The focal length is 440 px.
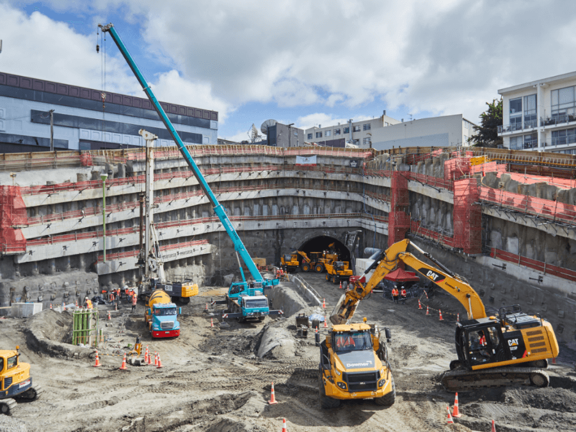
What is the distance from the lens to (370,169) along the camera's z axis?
44165mm

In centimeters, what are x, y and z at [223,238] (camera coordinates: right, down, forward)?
(-662, 228, 4433)

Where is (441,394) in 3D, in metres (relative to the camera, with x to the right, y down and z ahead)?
(4.85, 5.64, 13.92)

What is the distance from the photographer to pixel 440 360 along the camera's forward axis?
1792 centimetres

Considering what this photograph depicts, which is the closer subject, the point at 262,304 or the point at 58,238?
the point at 262,304

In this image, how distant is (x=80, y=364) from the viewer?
61.6 feet

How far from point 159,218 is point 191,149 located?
26.2ft

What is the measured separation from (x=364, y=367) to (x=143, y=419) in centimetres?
675

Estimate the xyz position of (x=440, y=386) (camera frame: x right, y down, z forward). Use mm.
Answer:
(5069, 5684, 14718)

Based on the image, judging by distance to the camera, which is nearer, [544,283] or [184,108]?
[544,283]

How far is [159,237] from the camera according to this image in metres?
39.3

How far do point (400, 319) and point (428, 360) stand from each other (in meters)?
6.92

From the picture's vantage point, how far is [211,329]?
2648 cm

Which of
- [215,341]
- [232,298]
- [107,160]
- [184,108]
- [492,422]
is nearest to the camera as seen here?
[492,422]

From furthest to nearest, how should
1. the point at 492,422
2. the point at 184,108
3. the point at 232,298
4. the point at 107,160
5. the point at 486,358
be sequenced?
the point at 184,108
the point at 107,160
the point at 232,298
the point at 486,358
the point at 492,422

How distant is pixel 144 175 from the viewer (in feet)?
126

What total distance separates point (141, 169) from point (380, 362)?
31.8 meters

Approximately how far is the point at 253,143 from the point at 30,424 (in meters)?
52.6

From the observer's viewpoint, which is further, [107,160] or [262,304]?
[107,160]

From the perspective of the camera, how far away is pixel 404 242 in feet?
51.8

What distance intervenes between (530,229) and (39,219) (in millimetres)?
32091

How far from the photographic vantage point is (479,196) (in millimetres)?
26591

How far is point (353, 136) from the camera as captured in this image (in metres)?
80.0
